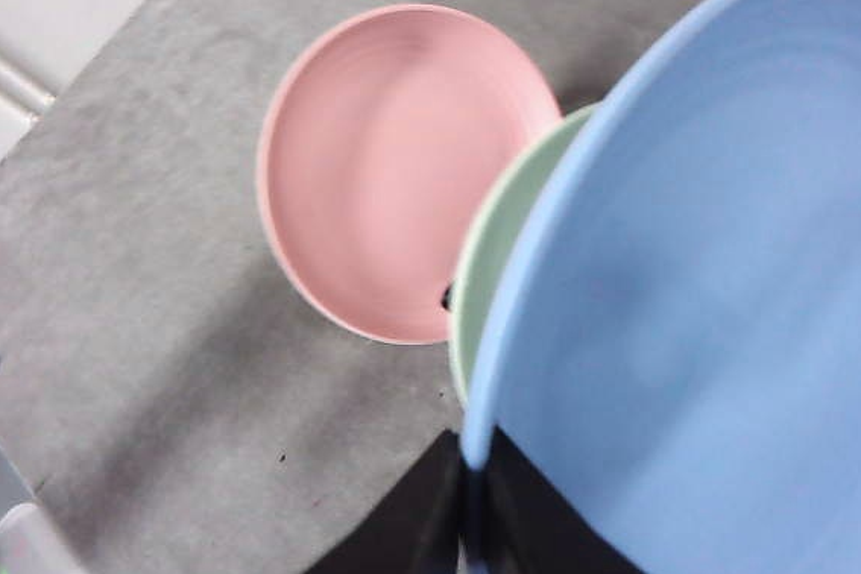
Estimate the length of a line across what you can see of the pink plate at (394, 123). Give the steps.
Real size ≈ 18.8 cm
Edge pixels: (314, 303), (465, 14)
Size in pixels = sqrt((465 - 314)^2 + (303 - 14)^2) = 326 px
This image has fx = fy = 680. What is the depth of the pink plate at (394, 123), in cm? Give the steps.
Depth = focal length * real size / size in pixels = 680 * 18.8 / 326 = 39.2 cm
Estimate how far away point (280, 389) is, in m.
0.498
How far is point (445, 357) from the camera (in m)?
0.465
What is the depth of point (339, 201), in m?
0.419
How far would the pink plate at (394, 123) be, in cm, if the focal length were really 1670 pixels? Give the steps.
Depth = focal length * real size / size in pixels = 1670 * 18.8 / 326 = 96.3 cm
